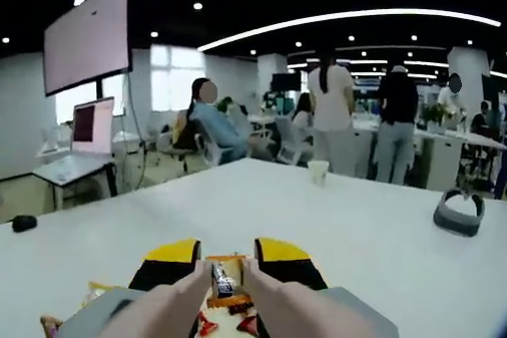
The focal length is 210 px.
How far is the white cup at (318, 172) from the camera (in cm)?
71.1
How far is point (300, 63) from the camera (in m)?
5.524
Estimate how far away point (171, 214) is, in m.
0.553
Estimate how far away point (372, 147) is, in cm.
206.4
